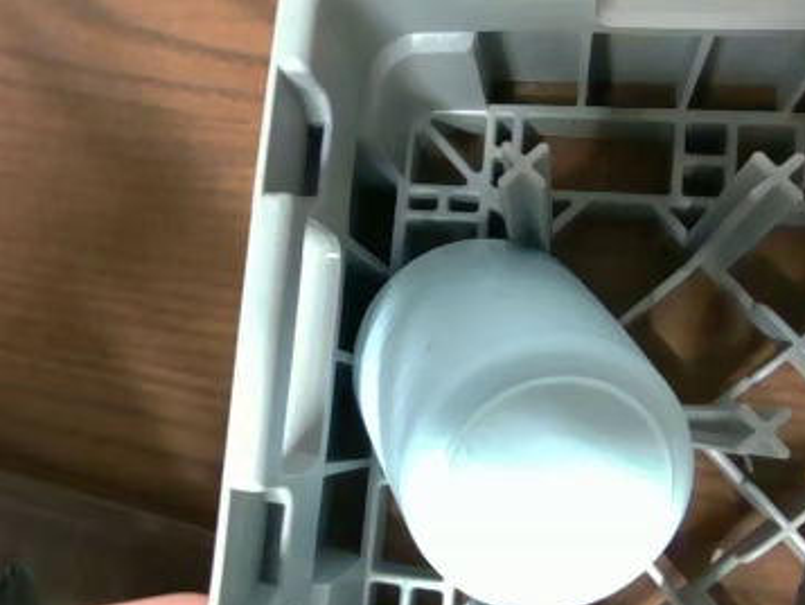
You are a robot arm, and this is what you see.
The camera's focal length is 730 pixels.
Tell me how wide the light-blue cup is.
0.055 meters

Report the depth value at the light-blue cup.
0.136 meters

